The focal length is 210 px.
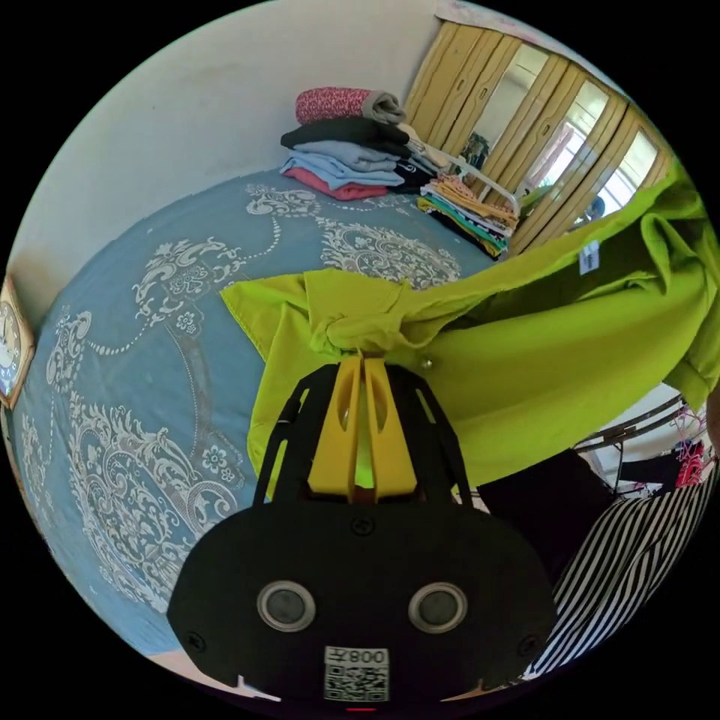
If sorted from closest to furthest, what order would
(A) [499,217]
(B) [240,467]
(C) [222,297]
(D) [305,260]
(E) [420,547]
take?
(E) [420,547], (B) [240,467], (C) [222,297], (D) [305,260], (A) [499,217]

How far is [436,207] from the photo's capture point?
2.463 feet

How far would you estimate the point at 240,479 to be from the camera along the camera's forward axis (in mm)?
263

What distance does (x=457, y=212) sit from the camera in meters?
0.72

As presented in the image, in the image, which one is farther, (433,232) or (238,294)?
(433,232)

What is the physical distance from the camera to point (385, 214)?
2.229 feet

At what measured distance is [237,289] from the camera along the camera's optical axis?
372 mm

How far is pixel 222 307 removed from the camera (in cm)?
36.6

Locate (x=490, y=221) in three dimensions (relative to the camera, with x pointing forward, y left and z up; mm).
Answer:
(656, -526, 599)

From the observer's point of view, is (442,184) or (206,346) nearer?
(206,346)

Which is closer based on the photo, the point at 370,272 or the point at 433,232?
the point at 370,272

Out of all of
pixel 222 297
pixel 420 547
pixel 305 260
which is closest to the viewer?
pixel 420 547

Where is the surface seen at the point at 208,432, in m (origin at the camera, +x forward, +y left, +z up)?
(0.276, 0.250, -0.106)

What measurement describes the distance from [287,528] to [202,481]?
0.33 m

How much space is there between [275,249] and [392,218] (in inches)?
18.71

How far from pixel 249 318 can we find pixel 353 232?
1.385ft

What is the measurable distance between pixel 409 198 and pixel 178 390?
1.18m

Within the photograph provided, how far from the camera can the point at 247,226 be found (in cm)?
48.3

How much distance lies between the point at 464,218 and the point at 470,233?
0.07 metres

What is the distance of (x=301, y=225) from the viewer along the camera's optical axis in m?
0.53

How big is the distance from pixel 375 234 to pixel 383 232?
42 mm

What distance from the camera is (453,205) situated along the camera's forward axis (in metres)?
0.69

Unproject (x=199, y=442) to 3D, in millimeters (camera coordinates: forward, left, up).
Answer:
(265, 262, -122)
